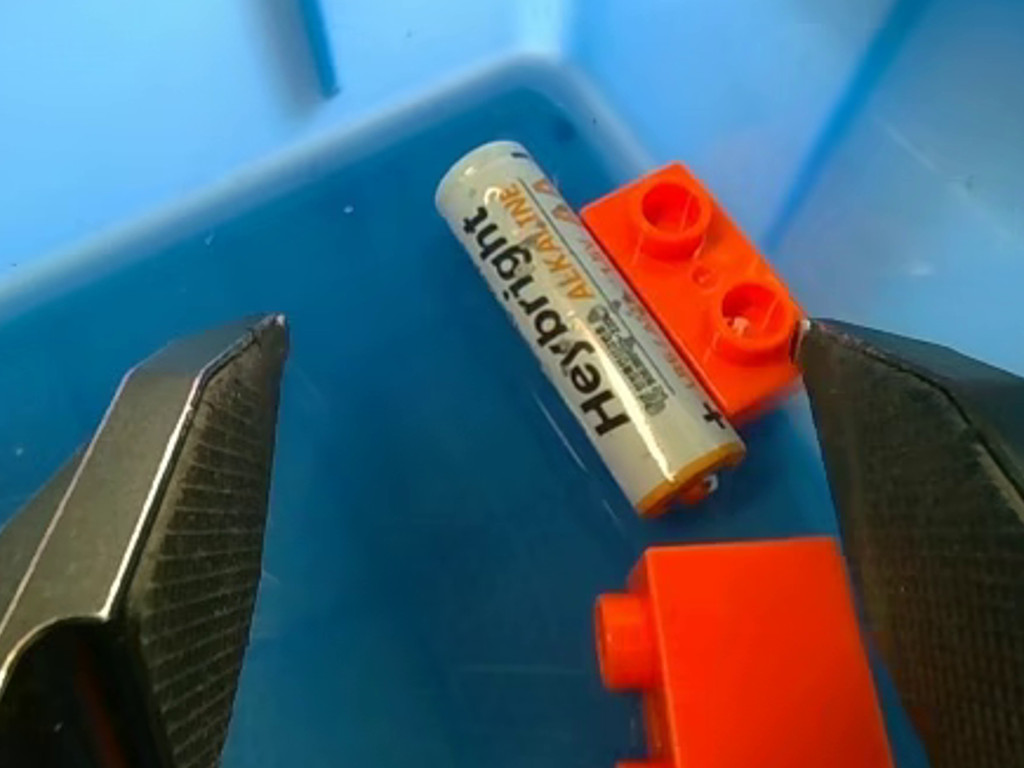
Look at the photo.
- How broad is the small orange brick?
- 15 mm.
- What's the real length of the small orange brick, longest dimension?
- 32 mm.
